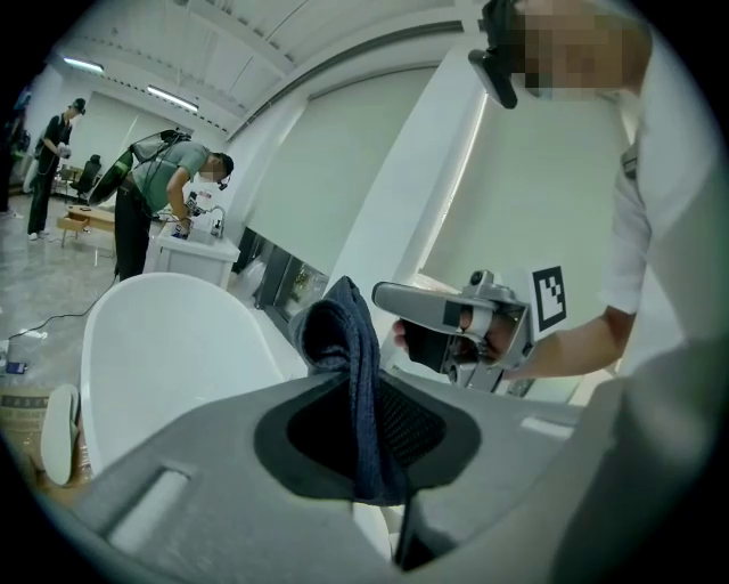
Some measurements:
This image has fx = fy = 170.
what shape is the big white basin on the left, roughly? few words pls Rounded, like an oval tub
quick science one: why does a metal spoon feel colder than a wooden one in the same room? Metal conducts heat away from your hand faster than wood does.
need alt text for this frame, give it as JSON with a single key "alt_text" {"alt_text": "Fisheye view from a gripper holding folded fabric, with people working in a bright white room"}
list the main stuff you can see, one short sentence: There's a gripper with dark blue fabric, a white tub, a handheld device with a black-and-white marker, a sink, a wooden table, window blinds and a few people.
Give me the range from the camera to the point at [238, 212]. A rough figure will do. It's about 55 in away.
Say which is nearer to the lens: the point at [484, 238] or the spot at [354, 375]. The spot at [354, 375] is nearer.
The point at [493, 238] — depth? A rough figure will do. That's 18 in.
